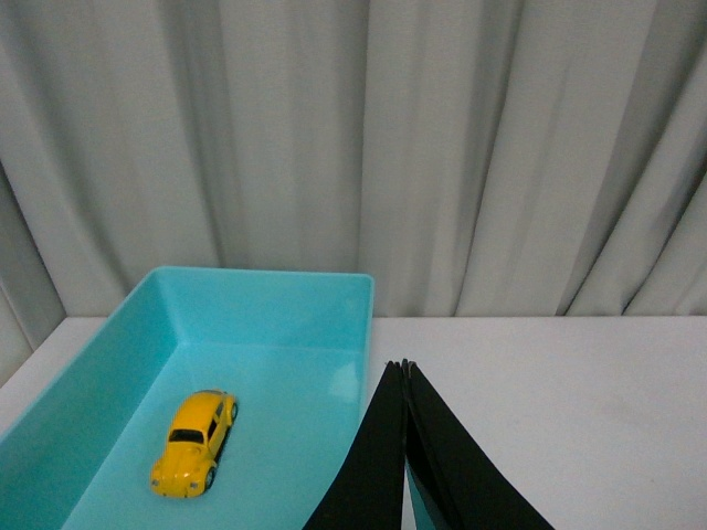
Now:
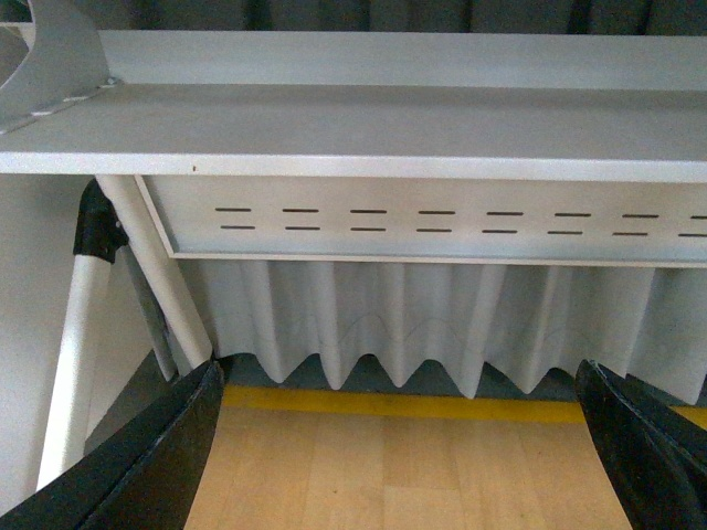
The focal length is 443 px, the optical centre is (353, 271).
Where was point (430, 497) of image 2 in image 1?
out of view
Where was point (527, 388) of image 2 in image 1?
hidden
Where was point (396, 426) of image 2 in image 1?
hidden
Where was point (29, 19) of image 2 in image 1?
out of view
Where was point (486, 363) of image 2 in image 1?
hidden
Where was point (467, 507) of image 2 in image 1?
out of view
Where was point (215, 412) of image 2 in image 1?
on the gripper
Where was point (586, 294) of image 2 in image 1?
hidden
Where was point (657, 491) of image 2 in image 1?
on the gripper
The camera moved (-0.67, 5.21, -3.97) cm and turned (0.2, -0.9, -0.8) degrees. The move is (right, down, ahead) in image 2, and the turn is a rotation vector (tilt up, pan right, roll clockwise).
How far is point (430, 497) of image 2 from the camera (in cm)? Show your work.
Match in image 1: out of view, so can't triangulate
Depth ~ 67.3 cm
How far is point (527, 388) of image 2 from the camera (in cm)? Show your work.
Match in image 1: hidden, so can't triangulate
Depth ~ 77.3 cm
